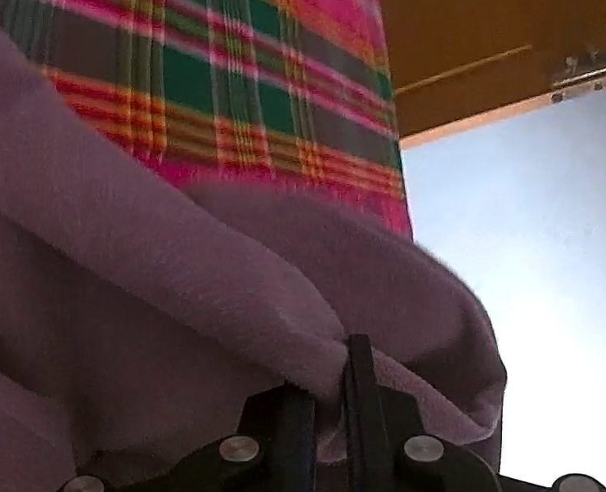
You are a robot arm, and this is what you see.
camera depth of the spot at pixel column 185, row 145: 0.25 m
the spot at pixel column 180, row 426 / the spot at pixel column 185, row 145 distance: 0.15 m
viewer distance to the spot at pixel column 294, row 366: 0.10 m
more distant: the spot at pixel column 154, row 112 or the spot at pixel column 434, row 150: The spot at pixel column 434, row 150
estimated depth of the spot at pixel column 591, row 302: 1.09 m
depth reading for the spot at pixel column 602, row 103: 1.10 m
camera range to the spot at pixel column 180, row 426: 0.15 m
d(the spot at pixel column 434, row 150, the spot at pixel column 294, row 366): 1.36 m
